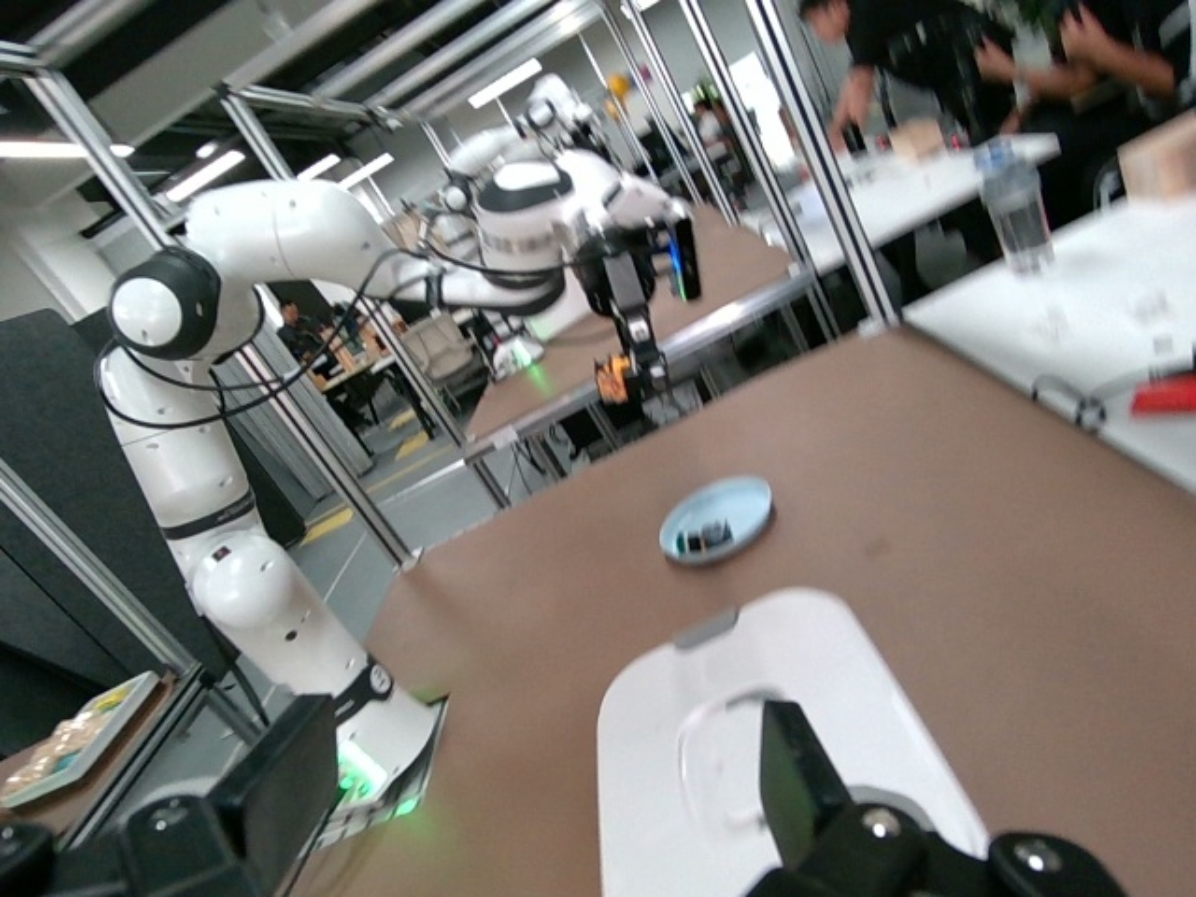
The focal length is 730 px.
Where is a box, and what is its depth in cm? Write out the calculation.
Location: (1155, 159)
Edges: (1156, 129), (1156, 199)
Size in pixels = 199 - 129 = 70 px
Physical size ≈ 12.2 cm
Distance from the camera = focal length · physical size / size in pixels = 730 · 12.2 / 70 = 127.2 cm
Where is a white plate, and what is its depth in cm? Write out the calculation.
Location: (740, 499)
Edges: (662, 549), (770, 495)
Size in pixels = √((770 - 662)² + (549 - 495)²) = 121 px
Physical size ≈ 18.3 cm
Distance from the camera = focal length · physical size / size in pixels = 730 · 18.3 / 121 = 110.4 cm
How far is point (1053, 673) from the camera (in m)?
0.629
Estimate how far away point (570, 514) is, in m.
1.420
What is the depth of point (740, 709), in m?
0.568
